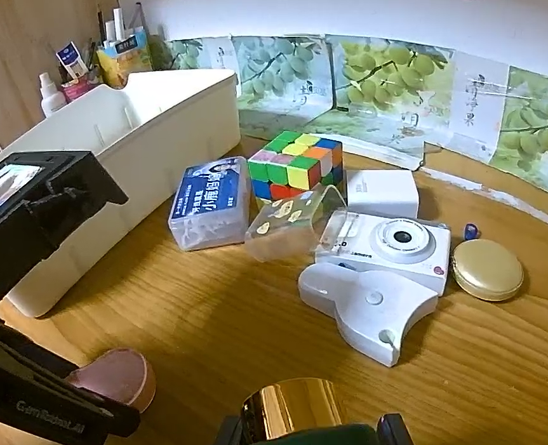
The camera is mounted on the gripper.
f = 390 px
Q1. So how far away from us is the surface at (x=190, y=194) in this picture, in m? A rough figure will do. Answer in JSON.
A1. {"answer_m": 0.32}

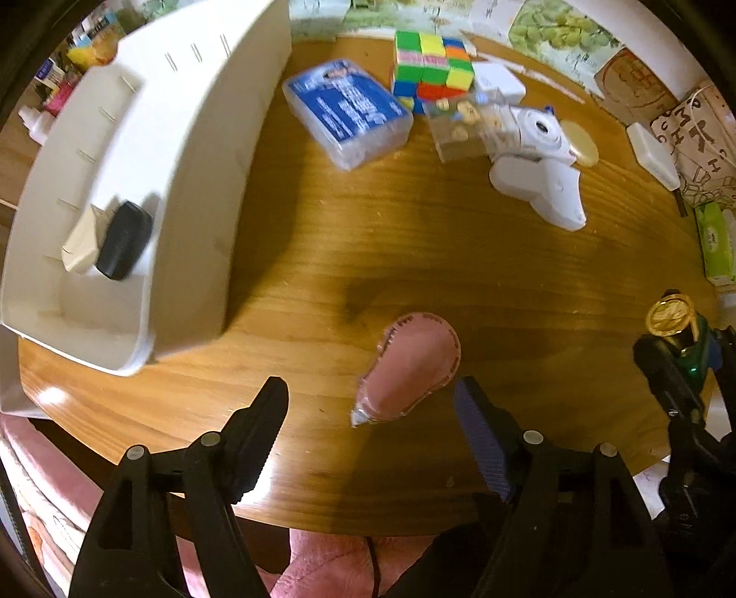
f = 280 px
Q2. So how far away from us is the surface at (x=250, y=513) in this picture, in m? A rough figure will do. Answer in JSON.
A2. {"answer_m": 0.16}

